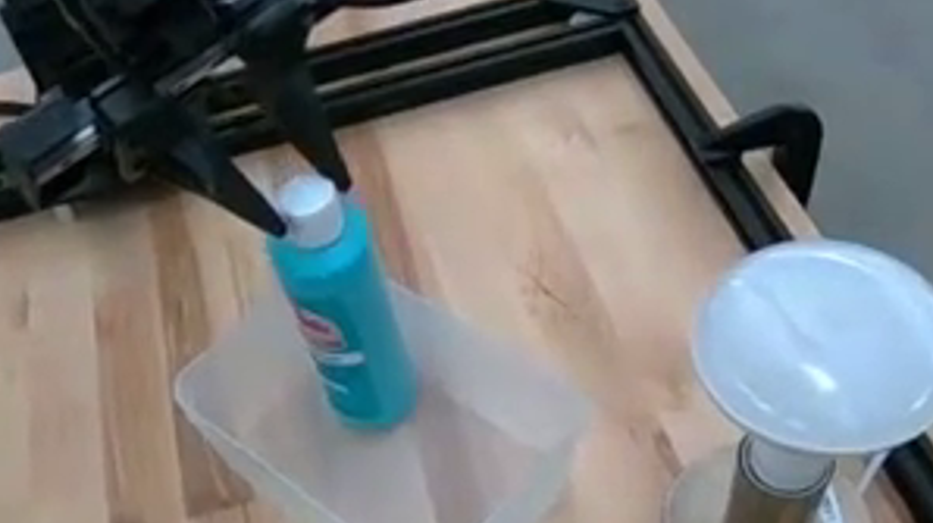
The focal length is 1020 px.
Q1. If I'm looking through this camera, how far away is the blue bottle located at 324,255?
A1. 45.6 cm or so.

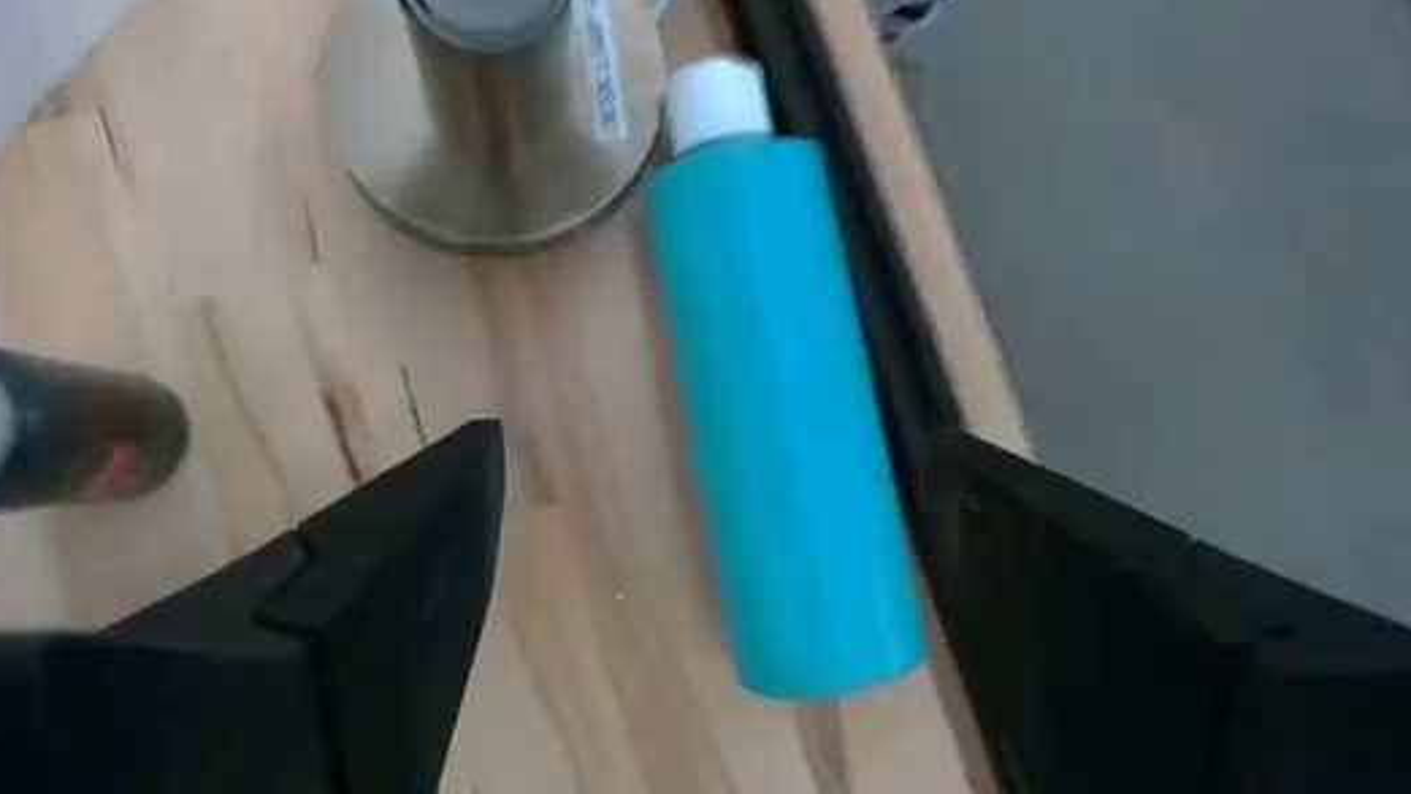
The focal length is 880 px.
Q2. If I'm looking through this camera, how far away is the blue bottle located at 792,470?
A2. 20.9 cm or so.

